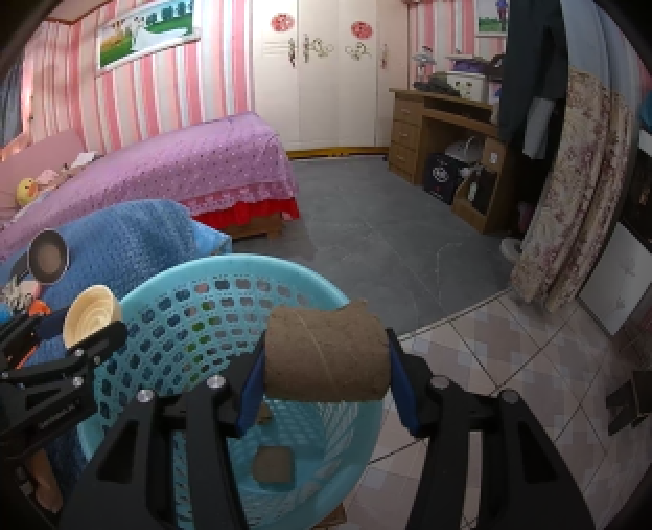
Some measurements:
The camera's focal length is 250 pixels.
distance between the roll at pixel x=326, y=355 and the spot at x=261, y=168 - 92.7 centimetres
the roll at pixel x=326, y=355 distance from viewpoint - 9.7 centimetres
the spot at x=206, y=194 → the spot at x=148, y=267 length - 68.8 centimetres
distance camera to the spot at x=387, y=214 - 137.5 centimetres
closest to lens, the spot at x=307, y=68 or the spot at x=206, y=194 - the spot at x=206, y=194
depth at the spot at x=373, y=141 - 235.1 centimetres
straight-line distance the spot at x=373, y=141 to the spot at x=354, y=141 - 21.9 centimetres
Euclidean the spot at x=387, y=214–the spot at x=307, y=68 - 159.7 centimetres
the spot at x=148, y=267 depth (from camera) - 28.8 centimetres
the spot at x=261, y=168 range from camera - 88.8 centimetres
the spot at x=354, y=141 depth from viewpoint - 230.1 centimetres
